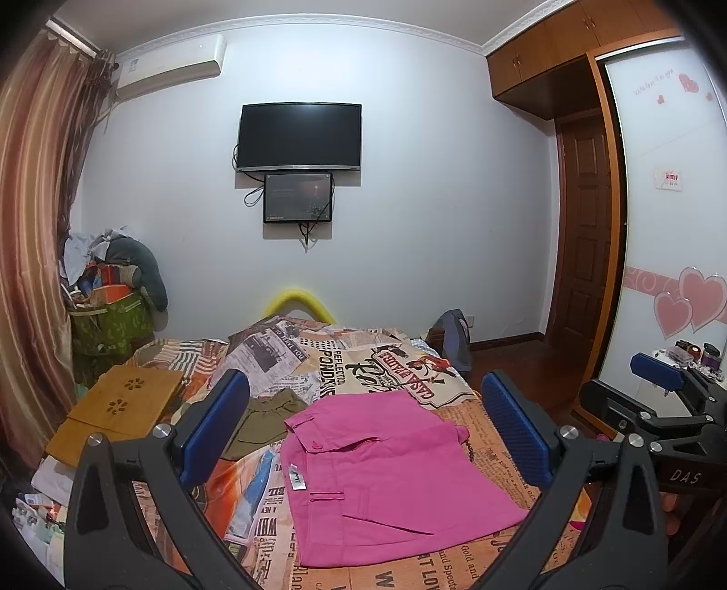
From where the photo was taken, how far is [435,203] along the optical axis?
1.76 meters

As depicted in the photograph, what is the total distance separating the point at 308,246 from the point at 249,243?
0.37 metres

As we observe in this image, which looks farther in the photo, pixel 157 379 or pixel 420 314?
pixel 420 314

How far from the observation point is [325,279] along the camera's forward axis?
67.52 inches

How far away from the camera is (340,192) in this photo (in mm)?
1614

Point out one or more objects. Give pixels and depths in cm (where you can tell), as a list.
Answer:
- bamboo lap tray [118,409]
- pink pants [391,472]: 37.1 cm
- newspaper-print bedspread [364,363]: 83.7 cm
- olive-green garment [268,422]: 57.6 cm

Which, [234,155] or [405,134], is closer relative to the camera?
[234,155]

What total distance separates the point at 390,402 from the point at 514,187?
78.76 inches

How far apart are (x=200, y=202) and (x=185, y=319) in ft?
2.50

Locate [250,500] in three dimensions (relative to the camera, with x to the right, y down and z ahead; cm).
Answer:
(-16.8, 30.7, 30.1)

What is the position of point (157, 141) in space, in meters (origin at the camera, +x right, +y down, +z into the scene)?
(-1.359, -0.992, 1.253)

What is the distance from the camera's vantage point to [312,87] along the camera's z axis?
140.6 cm

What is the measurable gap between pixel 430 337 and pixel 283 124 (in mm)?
1423

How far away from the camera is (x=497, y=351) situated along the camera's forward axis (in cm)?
207.2

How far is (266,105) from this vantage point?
1.31 metres

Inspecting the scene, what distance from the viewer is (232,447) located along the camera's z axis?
479 millimetres

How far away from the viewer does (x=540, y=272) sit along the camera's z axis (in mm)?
2105

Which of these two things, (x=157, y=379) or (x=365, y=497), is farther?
(x=157, y=379)
